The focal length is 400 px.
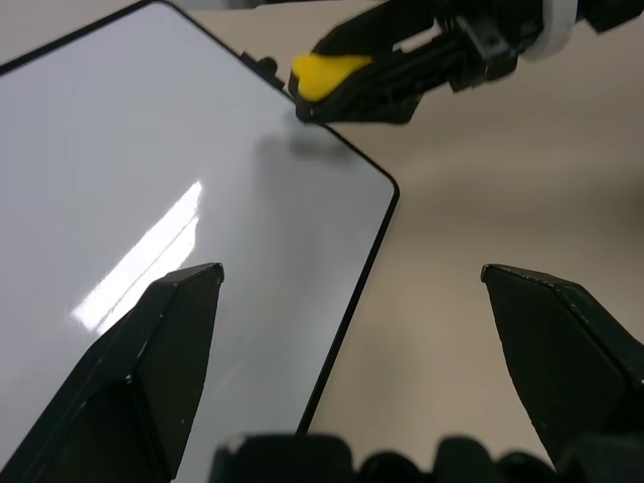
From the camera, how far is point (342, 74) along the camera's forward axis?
0.19m

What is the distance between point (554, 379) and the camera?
7.3 centimetres

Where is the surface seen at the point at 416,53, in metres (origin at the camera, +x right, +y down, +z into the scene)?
(0.041, -0.084, 0.173)

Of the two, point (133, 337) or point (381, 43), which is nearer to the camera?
point (133, 337)

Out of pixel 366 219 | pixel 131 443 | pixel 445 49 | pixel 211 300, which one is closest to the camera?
pixel 131 443

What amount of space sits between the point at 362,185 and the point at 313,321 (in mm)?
96

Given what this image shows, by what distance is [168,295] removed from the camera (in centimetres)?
7.2

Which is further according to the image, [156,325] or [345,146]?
[345,146]

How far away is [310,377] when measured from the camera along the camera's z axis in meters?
0.19

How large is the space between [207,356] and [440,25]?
18.3 centimetres

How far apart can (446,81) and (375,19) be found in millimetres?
48

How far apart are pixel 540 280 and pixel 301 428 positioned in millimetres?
137

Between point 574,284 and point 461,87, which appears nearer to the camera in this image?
point 574,284

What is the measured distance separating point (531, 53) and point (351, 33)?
0.281 ft

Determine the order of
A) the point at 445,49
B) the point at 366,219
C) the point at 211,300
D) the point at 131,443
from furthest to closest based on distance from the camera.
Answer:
the point at 366,219 > the point at 445,49 > the point at 211,300 > the point at 131,443

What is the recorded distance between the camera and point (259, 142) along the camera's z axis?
227mm

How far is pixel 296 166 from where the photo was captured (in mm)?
234

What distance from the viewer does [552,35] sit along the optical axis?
0.562 ft

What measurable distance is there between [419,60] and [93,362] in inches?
6.65

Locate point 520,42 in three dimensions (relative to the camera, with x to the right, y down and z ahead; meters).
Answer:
(0.088, -0.089, 0.173)

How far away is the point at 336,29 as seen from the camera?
196mm

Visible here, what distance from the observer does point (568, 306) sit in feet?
0.23

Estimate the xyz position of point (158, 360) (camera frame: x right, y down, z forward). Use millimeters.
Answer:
(-26, 19, 64)
